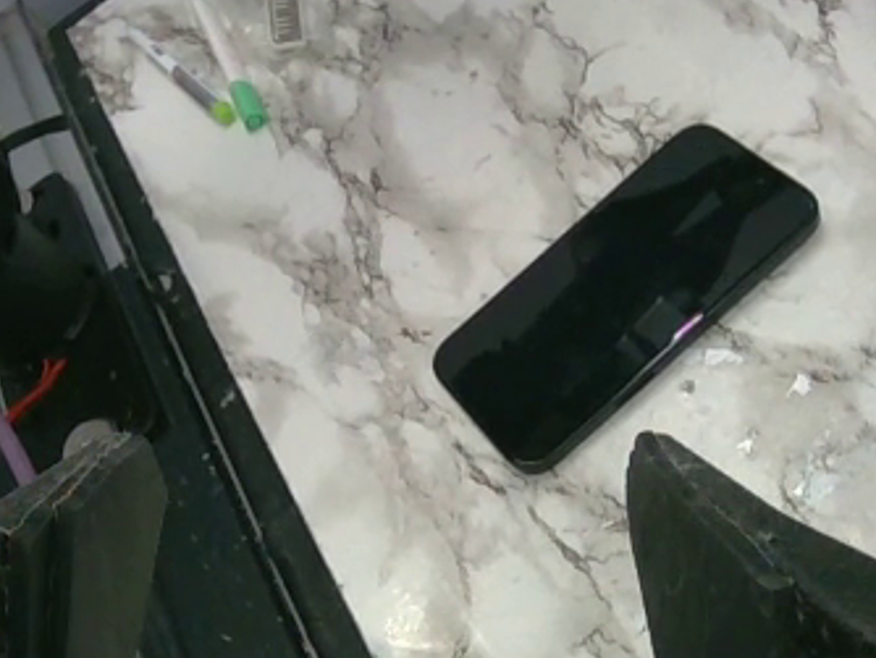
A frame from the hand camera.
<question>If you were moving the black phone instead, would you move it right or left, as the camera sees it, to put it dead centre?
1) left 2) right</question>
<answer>1</answer>
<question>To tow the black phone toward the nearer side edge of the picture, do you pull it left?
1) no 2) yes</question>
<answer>1</answer>
